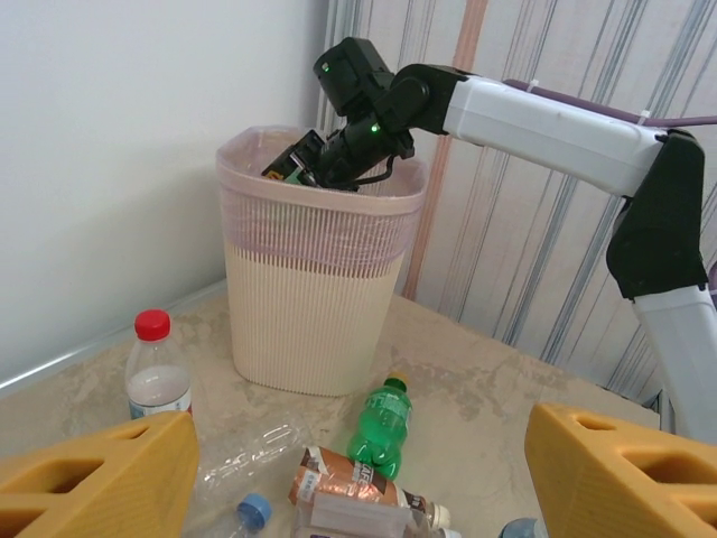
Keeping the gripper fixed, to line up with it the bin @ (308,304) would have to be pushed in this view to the right.
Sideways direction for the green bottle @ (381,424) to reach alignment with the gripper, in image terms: left.
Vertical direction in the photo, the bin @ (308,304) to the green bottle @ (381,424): down.
